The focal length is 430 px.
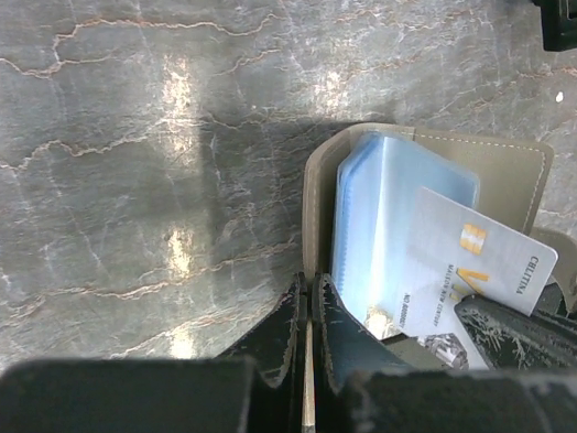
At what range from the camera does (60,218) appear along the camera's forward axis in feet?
0.476

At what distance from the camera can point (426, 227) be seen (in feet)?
0.538

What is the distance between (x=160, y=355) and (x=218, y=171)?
8.2 centimetres

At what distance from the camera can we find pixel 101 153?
144 millimetres

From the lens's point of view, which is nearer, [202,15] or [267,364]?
[267,364]

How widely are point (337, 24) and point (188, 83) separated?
6.3 cm

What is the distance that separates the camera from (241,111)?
0.163 meters

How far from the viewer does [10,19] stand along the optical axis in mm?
122

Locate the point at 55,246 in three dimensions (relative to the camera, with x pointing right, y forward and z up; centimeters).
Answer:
(-7.7, 14.8, -1.0)

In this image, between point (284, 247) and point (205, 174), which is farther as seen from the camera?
point (284, 247)

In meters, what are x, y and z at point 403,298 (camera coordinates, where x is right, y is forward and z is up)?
(0.051, 0.188, -0.036)

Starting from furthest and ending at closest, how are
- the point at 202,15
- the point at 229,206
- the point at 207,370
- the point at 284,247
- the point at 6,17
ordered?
1. the point at 284,247
2. the point at 229,206
3. the point at 202,15
4. the point at 6,17
5. the point at 207,370

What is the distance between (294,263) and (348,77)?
86 millimetres

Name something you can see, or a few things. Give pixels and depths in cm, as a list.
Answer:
- white credit card (475, 274): 15.8 cm

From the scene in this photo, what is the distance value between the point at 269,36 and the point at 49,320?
12.7 cm

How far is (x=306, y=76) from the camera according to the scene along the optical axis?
17.1 cm

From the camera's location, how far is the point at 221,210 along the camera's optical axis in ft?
0.569

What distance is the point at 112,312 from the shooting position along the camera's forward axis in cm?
16.6
